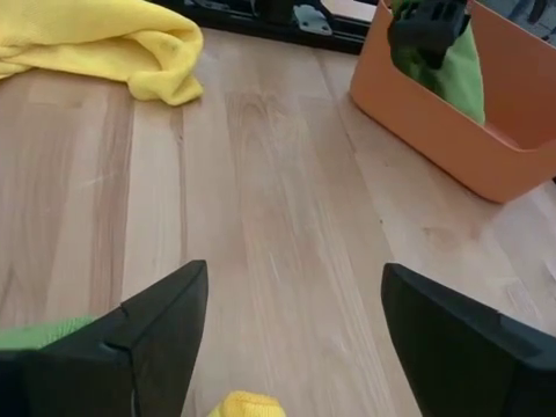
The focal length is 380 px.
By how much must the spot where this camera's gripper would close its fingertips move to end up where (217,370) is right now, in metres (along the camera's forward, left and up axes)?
(0.135, 0.046, -0.087)

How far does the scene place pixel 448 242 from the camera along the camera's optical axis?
0.382 metres

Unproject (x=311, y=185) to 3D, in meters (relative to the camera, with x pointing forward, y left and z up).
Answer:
(0.371, -0.032, 0.022)

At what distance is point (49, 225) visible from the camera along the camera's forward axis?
26.7 centimetres

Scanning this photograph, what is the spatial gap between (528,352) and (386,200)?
0.338 metres

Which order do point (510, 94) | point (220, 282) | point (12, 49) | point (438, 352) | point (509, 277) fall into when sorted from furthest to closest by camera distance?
1. point (510, 94)
2. point (509, 277)
3. point (12, 49)
4. point (220, 282)
5. point (438, 352)

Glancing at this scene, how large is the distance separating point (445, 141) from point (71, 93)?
15.25 inches

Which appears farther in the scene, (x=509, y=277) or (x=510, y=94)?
(x=510, y=94)

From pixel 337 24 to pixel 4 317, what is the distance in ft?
1.734

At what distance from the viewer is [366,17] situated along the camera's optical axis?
25.05 inches

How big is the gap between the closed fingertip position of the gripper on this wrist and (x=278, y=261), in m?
0.201

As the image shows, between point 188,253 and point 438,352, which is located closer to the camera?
point 438,352

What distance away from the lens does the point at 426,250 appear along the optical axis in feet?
1.202

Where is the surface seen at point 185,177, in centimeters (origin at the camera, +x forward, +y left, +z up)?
(33.1, 8.2, 2.7)

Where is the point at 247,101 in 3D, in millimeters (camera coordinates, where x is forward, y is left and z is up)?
(420, 35, 119)

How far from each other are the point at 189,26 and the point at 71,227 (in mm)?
243

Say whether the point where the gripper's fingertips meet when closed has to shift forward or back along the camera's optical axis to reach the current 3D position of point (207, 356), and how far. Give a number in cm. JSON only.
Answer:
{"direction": "forward", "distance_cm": 13.8}

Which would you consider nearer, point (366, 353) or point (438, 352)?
point (438, 352)

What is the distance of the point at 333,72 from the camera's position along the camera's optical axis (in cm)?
51.2

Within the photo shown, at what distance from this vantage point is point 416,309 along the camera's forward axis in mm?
88

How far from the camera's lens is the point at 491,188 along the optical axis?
42.1 centimetres

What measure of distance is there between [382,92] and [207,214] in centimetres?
25.2

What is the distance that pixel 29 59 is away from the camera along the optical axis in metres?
0.342

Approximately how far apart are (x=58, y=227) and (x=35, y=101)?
14.1cm

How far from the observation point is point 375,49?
0.416 metres

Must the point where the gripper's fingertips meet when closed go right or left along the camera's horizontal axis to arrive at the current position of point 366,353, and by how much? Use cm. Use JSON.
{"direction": "right", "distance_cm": 6.0}

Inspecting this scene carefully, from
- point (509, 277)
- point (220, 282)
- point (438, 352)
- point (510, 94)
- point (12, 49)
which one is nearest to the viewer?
point (438, 352)
